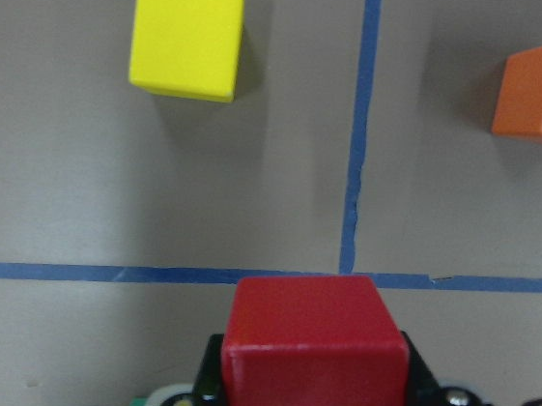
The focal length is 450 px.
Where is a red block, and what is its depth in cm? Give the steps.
Pixel: (314, 351)
Edge pixels: (222, 351), (407, 351)
Apparent span = 407 − 222 = 185 px
Actual span ≈ 5.1 cm
Depth = focal length × actual span ÷ apparent span = 450 × 5.1 ÷ 185 = 12.4 cm
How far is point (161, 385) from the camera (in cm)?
28.2
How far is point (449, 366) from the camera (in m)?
0.296
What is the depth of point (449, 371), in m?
0.296
